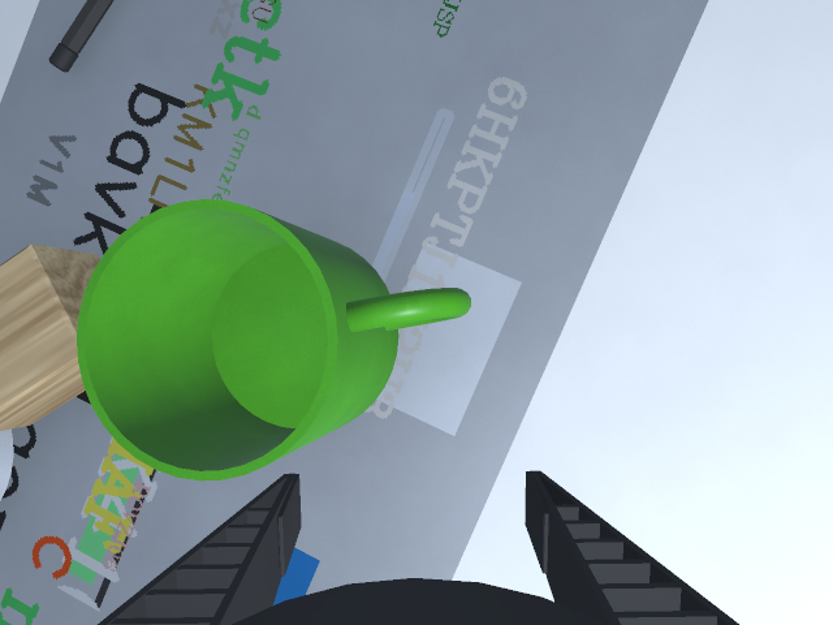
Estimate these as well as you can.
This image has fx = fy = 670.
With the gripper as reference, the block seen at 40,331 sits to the left.
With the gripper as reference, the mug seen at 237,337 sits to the left.
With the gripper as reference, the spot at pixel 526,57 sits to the right.
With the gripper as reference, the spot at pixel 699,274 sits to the right.
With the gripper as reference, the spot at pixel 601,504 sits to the right.
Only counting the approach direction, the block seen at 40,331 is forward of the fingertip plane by 10.2 centimetres.
